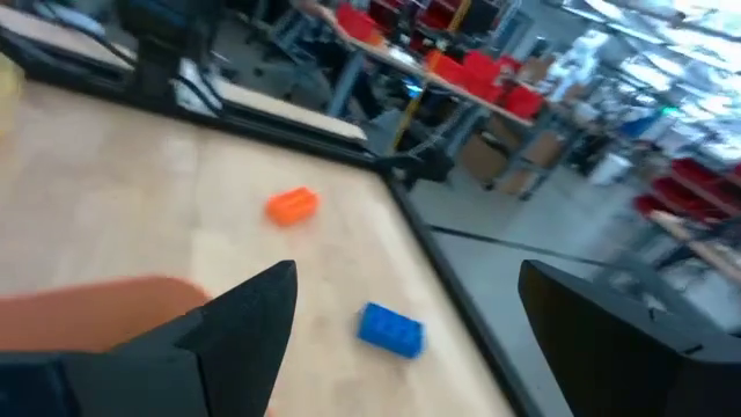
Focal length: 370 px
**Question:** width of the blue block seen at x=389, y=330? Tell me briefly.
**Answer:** It's about 3.3 cm across.

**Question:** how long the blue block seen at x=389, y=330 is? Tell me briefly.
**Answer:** My estimate is 6.4 cm.

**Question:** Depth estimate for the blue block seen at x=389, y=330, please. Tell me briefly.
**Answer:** 35.1 cm from the camera.

